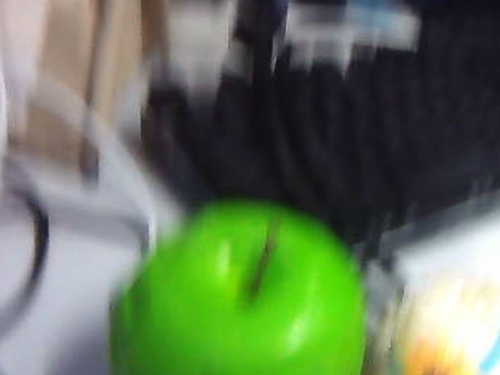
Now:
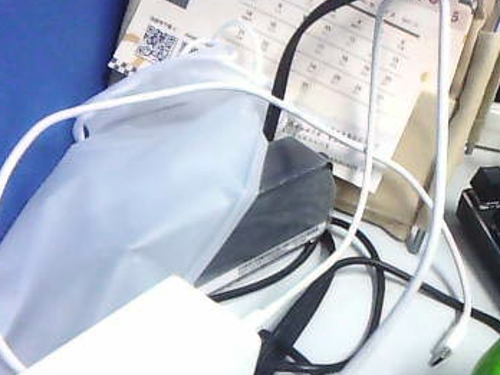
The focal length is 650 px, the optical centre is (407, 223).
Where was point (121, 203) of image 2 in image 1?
out of view
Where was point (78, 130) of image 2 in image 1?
out of view
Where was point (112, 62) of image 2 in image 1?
out of view
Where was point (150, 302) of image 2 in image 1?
out of view
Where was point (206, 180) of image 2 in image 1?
out of view
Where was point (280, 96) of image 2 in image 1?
out of view
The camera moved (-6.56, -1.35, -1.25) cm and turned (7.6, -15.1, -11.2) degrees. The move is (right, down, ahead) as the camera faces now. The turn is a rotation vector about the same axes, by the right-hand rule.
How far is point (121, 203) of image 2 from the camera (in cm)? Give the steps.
In image 1: out of view, so can't triangulate
Estimated depth ≈ 26.4 cm
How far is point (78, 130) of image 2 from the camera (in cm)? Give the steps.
In image 1: out of view, so can't triangulate
Estimated depth ≈ 32.2 cm
